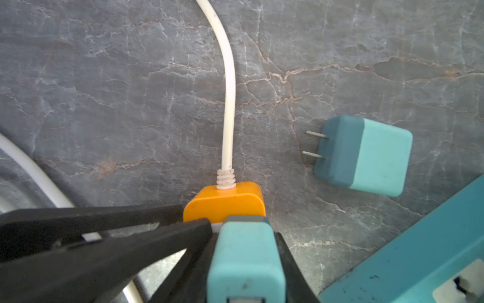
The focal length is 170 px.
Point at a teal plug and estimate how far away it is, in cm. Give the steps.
Location: (363, 150)
Opposite edges: (349, 187), (363, 118)
Apparent span = √((363 - 349)² + (187 - 118)²) = 70 px
Actual span ≈ 4.0 cm
Depth = focal length × actual span / apparent span = 170 × 4.0 / 70 = 9.7 cm
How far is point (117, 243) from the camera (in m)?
0.06
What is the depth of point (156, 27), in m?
0.13
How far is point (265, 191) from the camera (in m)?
0.13
